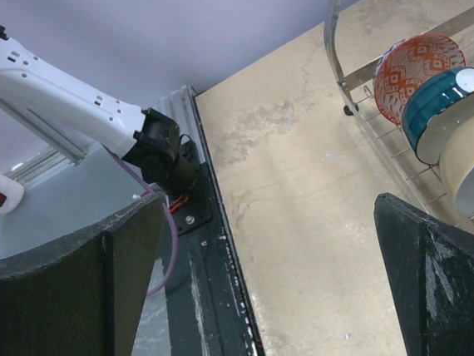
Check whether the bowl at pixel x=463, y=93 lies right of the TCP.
Yes.
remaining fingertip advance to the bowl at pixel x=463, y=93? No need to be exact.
7in forward.
